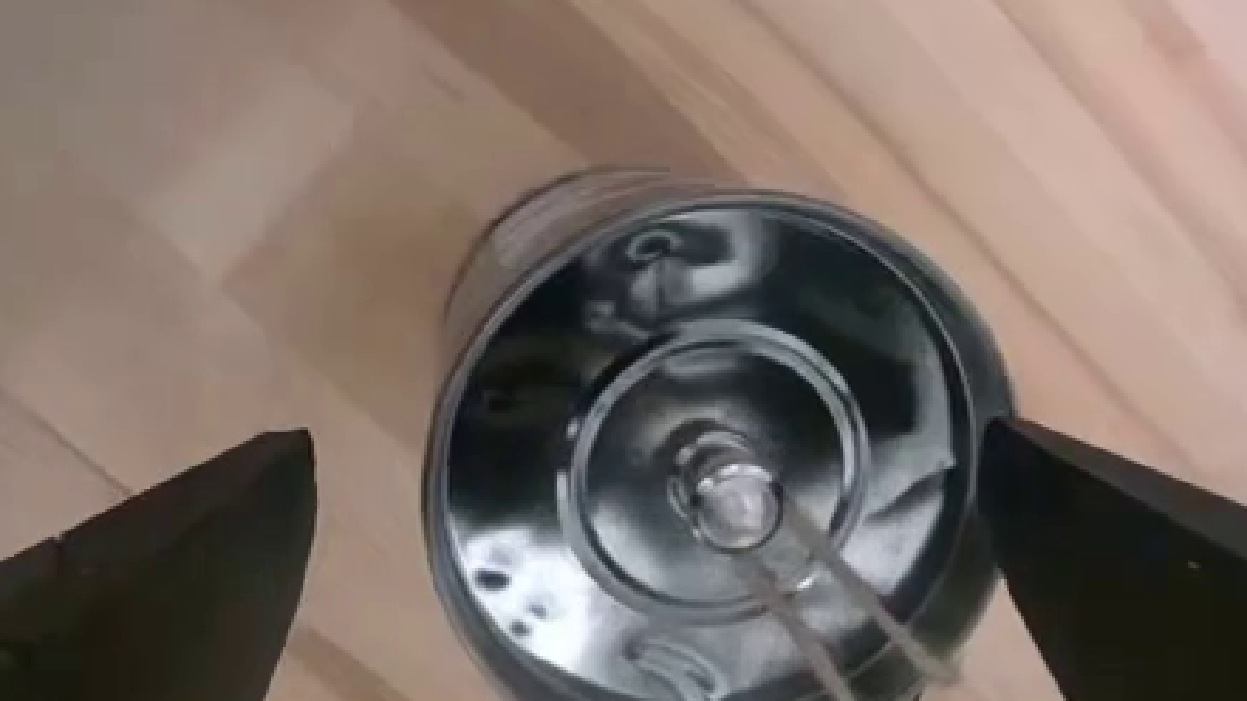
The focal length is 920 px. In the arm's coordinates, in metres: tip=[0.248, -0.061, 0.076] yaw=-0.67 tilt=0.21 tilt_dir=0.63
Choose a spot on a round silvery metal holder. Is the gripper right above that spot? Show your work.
Round silvery metal holder: at (713, 481)
Spot straight below the gripper: (649, 433)
Error right in the picture ≈ 0.007 m
Error up in the picture ≈ -0.004 m
Picture right, in the arm's axes = (cos(yaw), sin(yaw)) = (cos(-0.67), sin(-0.67)) = (0.784, -0.621)
Picture up, in the arm's axes = (-sin(yaw), cos(yaw)) = (0.621, 0.784)
Move = error right × picture right + error up × picture up = 0.007 × (0.784, -0.621) + (-0.004) × (0.621, 0.784) = (0.003, -0.007) m
Goal = tip + move = (0.248, -0.061) + (0.003, -0.007) = (0.251, -0.068) m
Distance to move = √(0.003² + (-0.007)²) = 0.008 m
Lined up (within 0.02 m)? 0.008 < 0.02, so yes
